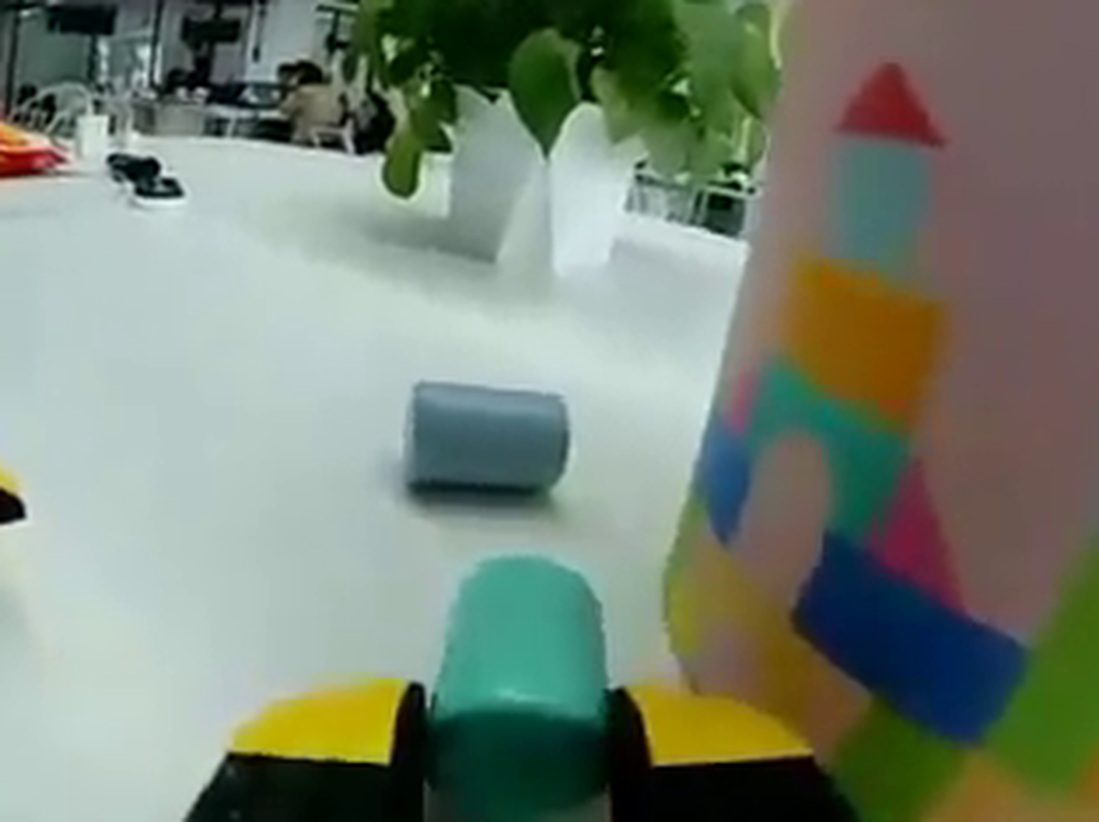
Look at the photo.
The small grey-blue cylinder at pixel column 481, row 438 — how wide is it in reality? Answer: 30 mm
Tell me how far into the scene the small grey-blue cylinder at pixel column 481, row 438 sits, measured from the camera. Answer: 203 mm
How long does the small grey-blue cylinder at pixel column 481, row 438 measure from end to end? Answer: 45 mm
